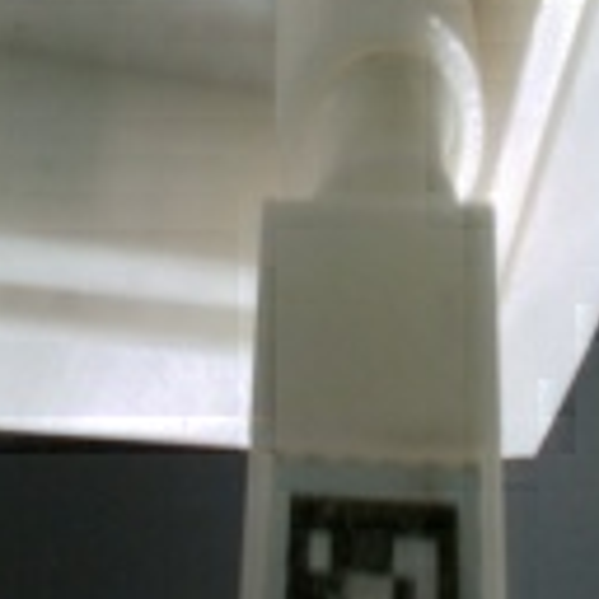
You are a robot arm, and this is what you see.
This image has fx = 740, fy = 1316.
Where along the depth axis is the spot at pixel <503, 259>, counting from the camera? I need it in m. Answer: Approximately 0.129m.
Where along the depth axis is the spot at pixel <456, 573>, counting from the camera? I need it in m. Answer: Approximately 0.086m.
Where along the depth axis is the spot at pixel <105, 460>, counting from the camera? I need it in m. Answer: Approximately 0.213m.
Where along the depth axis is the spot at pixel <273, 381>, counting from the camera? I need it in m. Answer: Approximately 0.094m.
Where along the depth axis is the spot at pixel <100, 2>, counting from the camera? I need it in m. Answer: Approximately 0.137m.
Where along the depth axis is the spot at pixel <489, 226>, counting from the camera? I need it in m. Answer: Approximately 0.096m.
